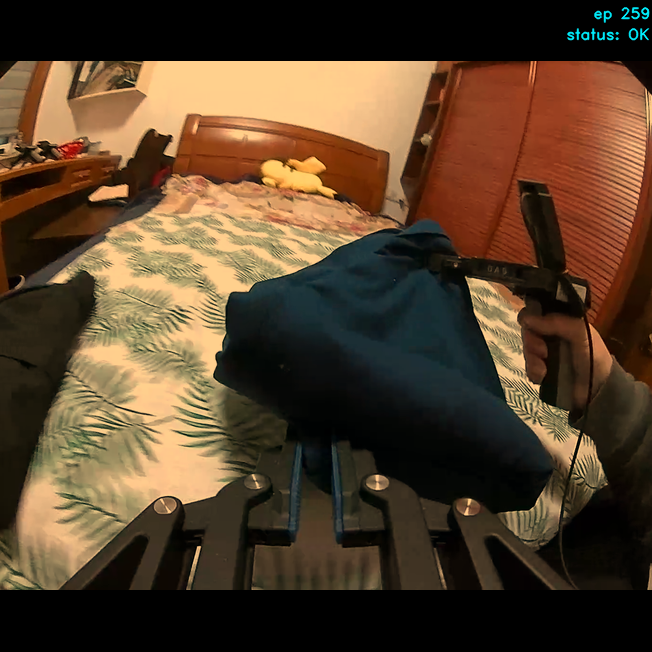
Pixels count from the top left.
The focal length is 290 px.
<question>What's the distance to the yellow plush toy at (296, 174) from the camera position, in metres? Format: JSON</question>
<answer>{"estimate_m": 1.54}</answer>
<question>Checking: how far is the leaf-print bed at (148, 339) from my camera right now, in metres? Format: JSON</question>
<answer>{"estimate_m": 0.28}</answer>
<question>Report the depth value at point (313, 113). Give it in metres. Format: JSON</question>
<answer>{"estimate_m": 1.58}</answer>
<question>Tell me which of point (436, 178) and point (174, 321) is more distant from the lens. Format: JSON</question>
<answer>{"estimate": "point (436, 178)"}</answer>
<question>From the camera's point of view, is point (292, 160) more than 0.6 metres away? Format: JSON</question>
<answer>{"estimate": true}</answer>
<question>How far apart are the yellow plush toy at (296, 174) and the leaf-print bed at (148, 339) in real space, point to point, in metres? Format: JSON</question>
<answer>{"estimate_m": 1.53}</answer>
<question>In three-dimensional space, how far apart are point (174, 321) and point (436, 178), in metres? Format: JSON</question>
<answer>{"estimate_m": 1.70}</answer>
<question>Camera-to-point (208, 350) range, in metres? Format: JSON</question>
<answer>{"estimate_m": 0.30}</answer>
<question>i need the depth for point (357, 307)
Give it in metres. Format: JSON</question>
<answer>{"estimate_m": 0.19}</answer>
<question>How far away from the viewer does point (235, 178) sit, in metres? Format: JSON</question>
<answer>{"estimate_m": 1.56}</answer>
